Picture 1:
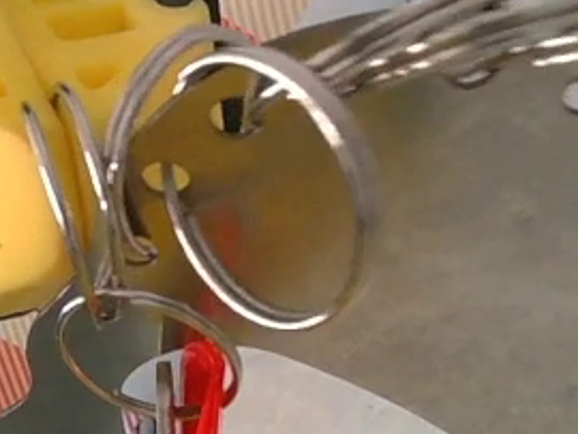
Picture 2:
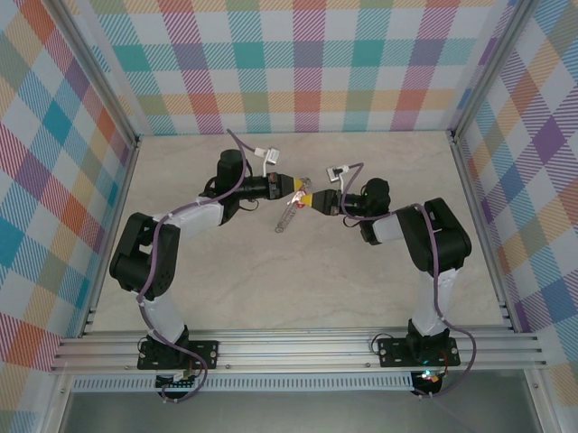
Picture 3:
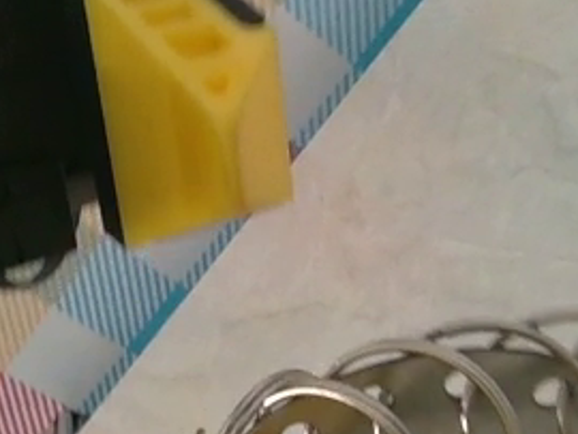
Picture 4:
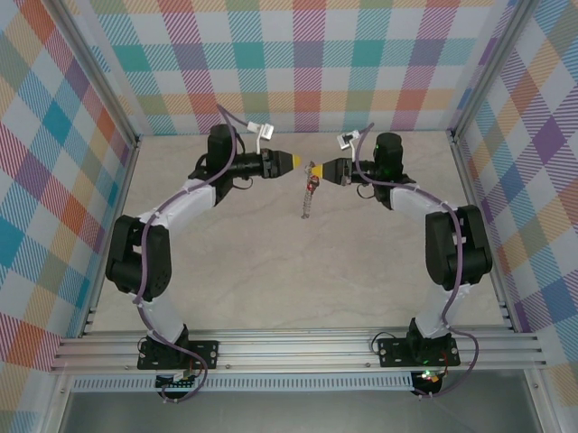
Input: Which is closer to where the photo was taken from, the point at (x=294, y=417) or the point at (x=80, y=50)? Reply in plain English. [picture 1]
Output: Should be the point at (x=80, y=50).
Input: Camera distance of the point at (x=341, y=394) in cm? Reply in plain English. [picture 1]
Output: Around 46.8cm.
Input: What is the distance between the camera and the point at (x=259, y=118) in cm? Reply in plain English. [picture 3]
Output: About 13.1cm.
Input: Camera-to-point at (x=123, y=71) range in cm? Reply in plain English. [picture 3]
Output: Depth: 15.2cm.
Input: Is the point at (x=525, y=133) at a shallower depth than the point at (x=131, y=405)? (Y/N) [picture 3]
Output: Y
